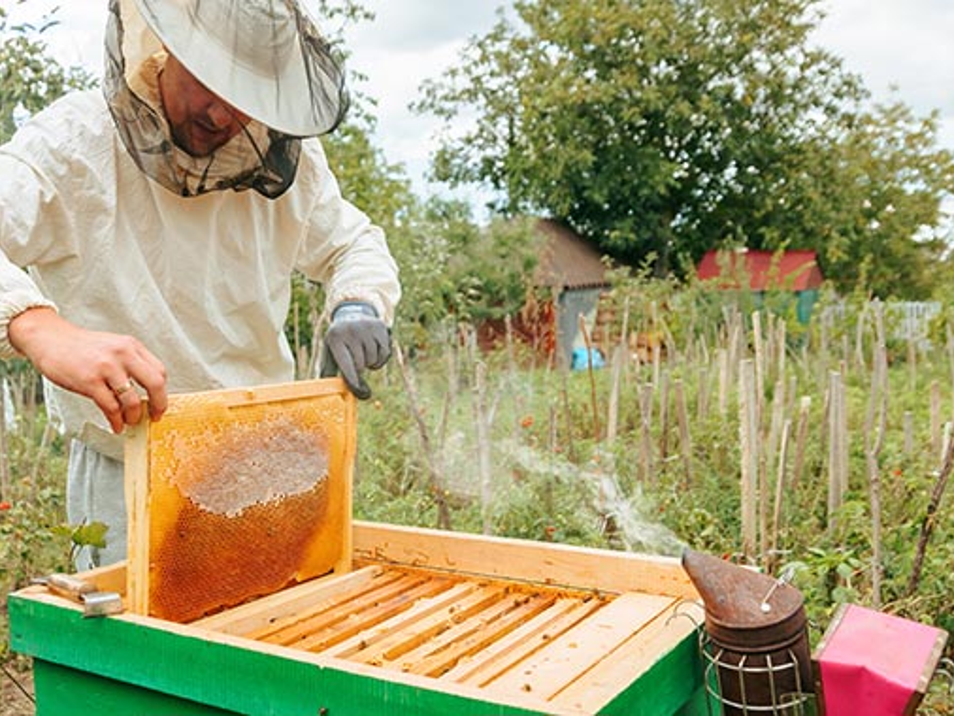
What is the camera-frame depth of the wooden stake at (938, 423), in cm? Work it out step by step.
Opposite edges: (937, 380), (937, 456)
True size parallel to the image plane ≈ 33.0 cm
Size in pixels = 456 - 380 = 76 px
Focal length ≈ 1090 px
Distance from the camera = focal length × true size / size in pixels = 1090 × 33.0 / 76 = 473.3 cm
